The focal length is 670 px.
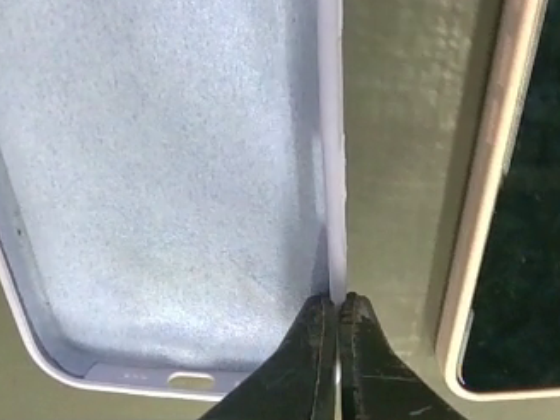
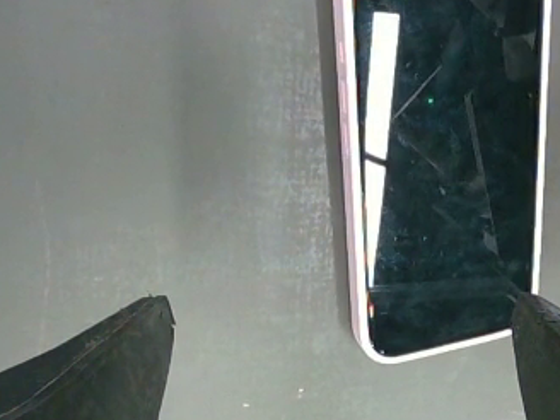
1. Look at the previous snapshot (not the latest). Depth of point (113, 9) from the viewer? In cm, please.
around 12.9 centimetres
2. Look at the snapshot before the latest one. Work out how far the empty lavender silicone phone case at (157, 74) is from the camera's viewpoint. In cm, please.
around 13.5 centimetres
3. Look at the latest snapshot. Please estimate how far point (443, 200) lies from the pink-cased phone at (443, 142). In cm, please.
around 2.1 centimetres
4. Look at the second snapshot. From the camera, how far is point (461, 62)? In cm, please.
around 22.0 centimetres
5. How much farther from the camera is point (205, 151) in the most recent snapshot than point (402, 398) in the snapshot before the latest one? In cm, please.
13.0 centimetres
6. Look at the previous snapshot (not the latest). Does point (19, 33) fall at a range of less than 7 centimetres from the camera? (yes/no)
no
